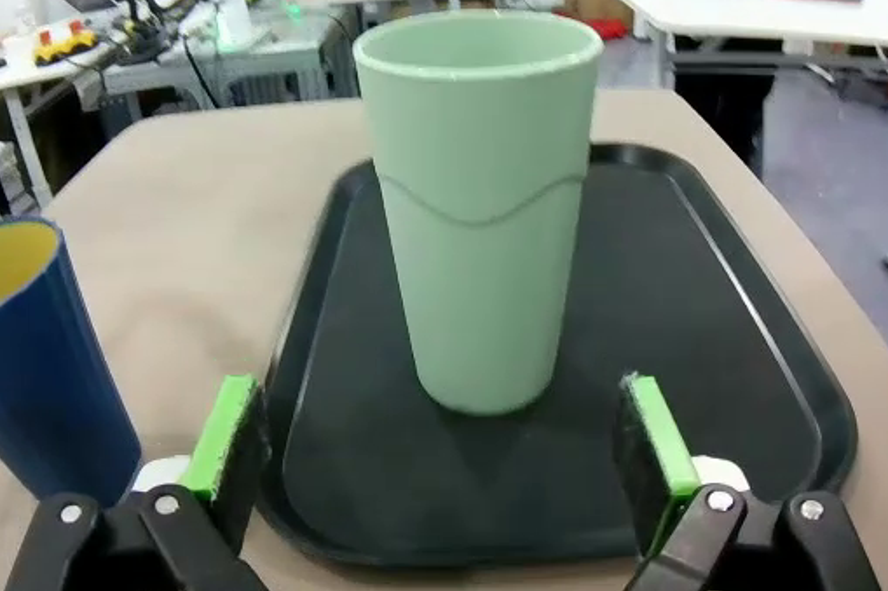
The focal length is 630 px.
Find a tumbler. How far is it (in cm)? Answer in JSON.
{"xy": [478, 196], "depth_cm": 20.7}
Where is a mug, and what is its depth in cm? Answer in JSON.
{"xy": [6, 353], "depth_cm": 17.4}
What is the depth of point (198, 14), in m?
1.550
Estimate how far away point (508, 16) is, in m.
0.245
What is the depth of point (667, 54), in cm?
121.6
